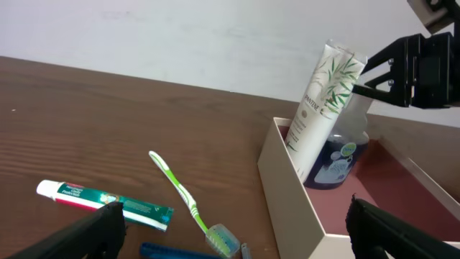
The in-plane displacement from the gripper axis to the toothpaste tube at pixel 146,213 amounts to 9 centimeters to the left and 13 centimeters down.
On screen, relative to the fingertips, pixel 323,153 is higher.
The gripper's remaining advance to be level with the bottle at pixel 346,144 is 21 centimeters.
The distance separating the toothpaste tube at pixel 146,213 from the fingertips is 20 centimeters.
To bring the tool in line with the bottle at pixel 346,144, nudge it right.
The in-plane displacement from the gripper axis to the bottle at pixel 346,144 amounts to 16 centimeters to the right and 9 centimeters down.
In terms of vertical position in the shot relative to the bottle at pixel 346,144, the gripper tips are further down.
